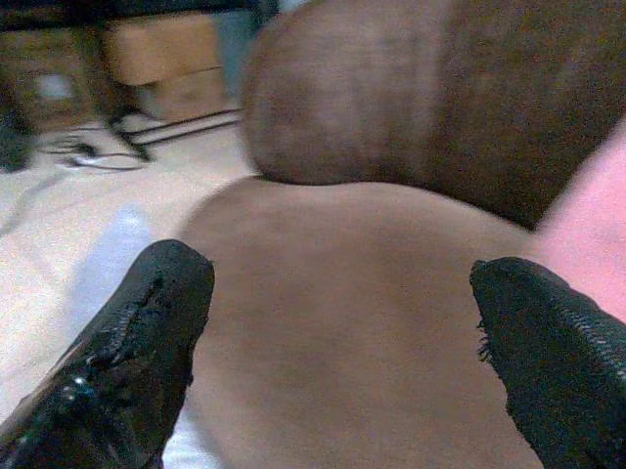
(1) Work out whether the surface at (271, 33) or the surface at (231, 245) is the more distant one.
Solution: The surface at (271, 33) sits farther back.
(2) How far away does the surface at (599, 425) sit from the point where this was shot?
Solution: That's 2.4 inches.
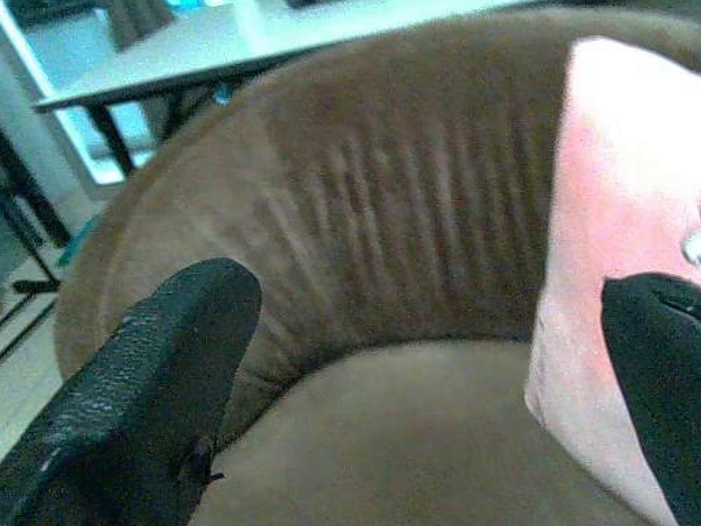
(3) Work out whether the surface at (197, 83) or the surface at (434, 397) is the more distant one.
Solution: The surface at (197, 83) sits farther back.
(4) How far away does the surface at (479, 116) sit from the point where this was shot?
Solution: That's 24.4 inches.
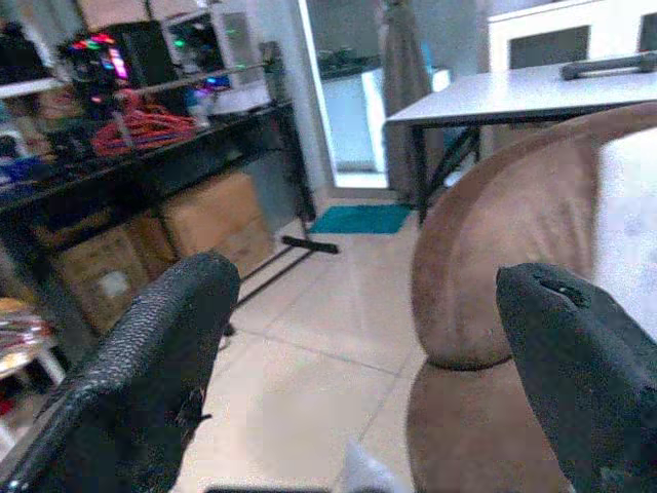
(5) Work out whether the surface at (453, 295) or the surface at (597, 369) is the more distant one.
Solution: The surface at (453, 295) sits farther back.
(6) How far away does the surface at (579, 476) sit from the point where this was shot?
Solution: That's 2.7 inches.
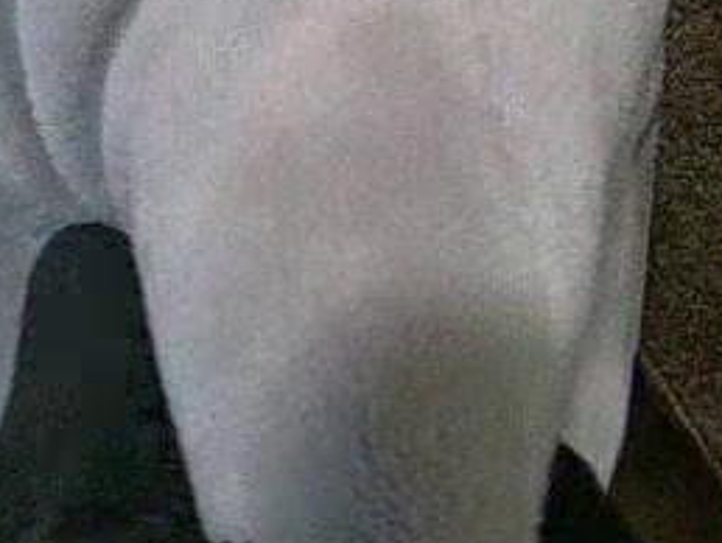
(7) How far away does the surface at (566, 110) sit from the point where this was shot?
Solution: That's 2.7 inches.
